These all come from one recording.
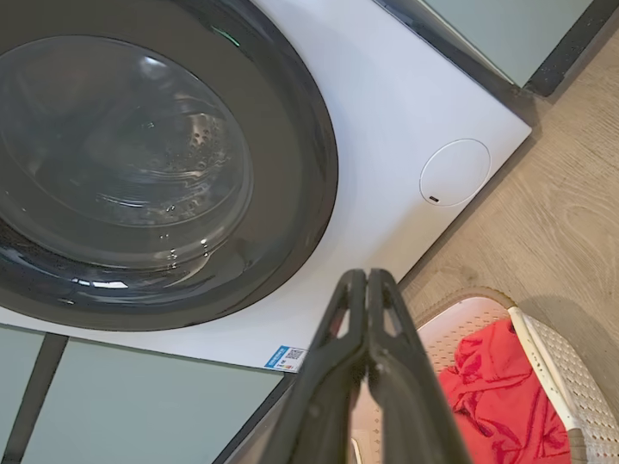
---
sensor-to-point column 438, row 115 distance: 0.54m
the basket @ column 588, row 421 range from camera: 0.33m
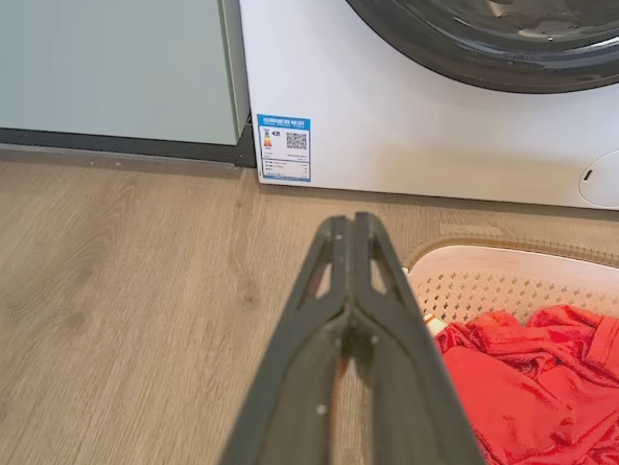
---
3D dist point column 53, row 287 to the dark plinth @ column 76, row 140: 0.21m
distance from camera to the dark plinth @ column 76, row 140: 0.75m
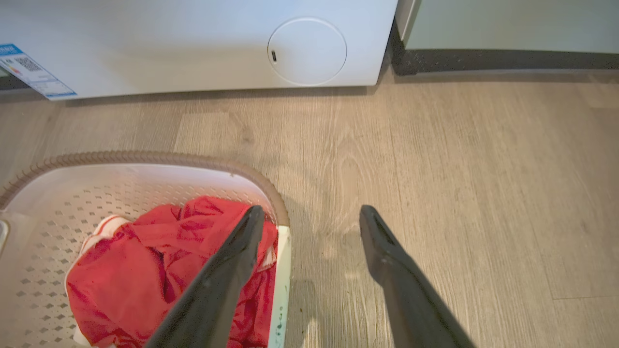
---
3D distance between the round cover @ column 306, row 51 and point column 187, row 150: 0.25m
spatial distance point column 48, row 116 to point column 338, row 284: 0.65m
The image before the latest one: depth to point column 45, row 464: 0.53m
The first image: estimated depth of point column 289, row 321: 0.74m
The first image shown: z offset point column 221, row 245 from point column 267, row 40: 0.19m
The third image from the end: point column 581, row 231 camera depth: 0.50m
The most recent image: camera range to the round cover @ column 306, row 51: 0.33m
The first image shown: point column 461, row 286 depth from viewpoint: 0.64m
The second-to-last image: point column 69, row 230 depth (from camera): 0.73m
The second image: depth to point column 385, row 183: 0.70m
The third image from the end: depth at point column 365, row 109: 0.51m
